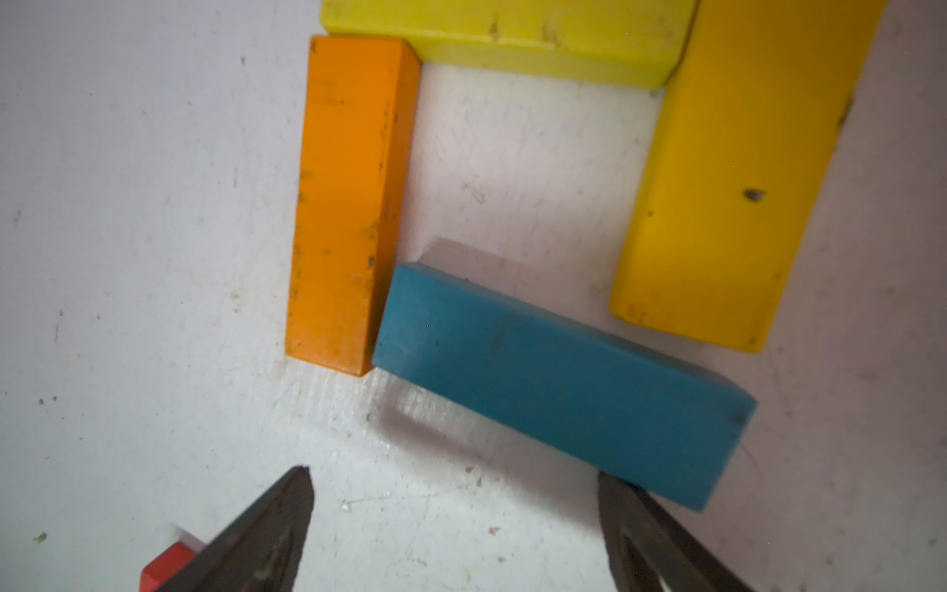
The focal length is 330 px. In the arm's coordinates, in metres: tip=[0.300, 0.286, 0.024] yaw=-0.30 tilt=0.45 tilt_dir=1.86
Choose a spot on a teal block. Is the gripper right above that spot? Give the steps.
Teal block: pixel (652, 418)
Going straight down, the gripper lands at: (476, 456)
Offset right in the image ≈ 0.047 m
Offset up in the image ≈ 0.024 m
Image right, in the arm's axes = (cos(yaw), sin(yaw)) = (cos(-0.30), sin(-0.30)) = (0.955, -0.296)
Image up, in the arm's axes = (-sin(yaw), cos(yaw)) = (0.296, 0.955)
Move = offset right × image right + offset up × image up = 0.047 × (0.955, -0.296) + 0.024 × (0.296, 0.955) = (0.052, 0.009) m
New position = tip + move = (0.300, 0.286) + (0.052, 0.009) = (0.352, 0.295) m
Length of the move = √(0.052² + 0.009²) = 0.053 m
Lined up (within 0.02 m)? 0.053 ≥ 0.02, so no
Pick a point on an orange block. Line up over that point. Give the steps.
Orange block: pixel (363, 72)
Going straight down, the gripper lands at: (476, 456)
Offset right in the image ≈ -0.028 m
Offset up in the image ≈ 0.107 m
Image right, in the arm's axes = (cos(yaw), sin(yaw)) = (cos(-0.30), sin(-0.30)) = (0.955, -0.296)
Image up, in the arm's axes = (-sin(yaw), cos(yaw)) = (0.296, 0.955)
Move = offset right × image right + offset up × image up = -0.028 × (0.955, -0.296) + 0.107 × (0.296, 0.955) = (0.005, 0.110) m
New position = tip + move = (0.300, 0.286) + (0.005, 0.110) = (0.305, 0.396) m
Length of the move = √(0.005² + 0.110²) = 0.110 m
Lined up to begin with (within 0.02 m)? 0.110 ≥ 0.02, so no
